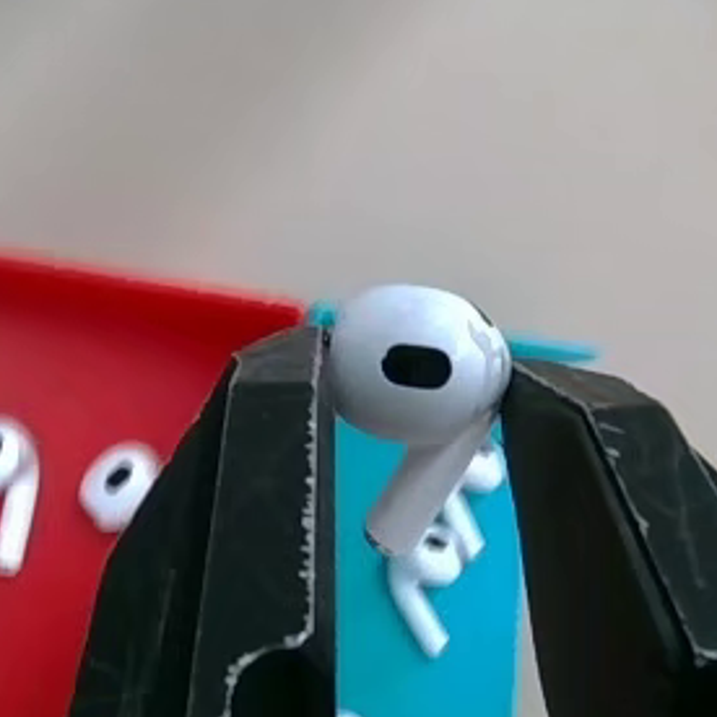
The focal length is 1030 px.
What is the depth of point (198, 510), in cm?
6.9
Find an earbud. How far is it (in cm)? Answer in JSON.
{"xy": [414, 364], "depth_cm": 9.7}
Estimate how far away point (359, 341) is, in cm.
9.8
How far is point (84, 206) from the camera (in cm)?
23.3
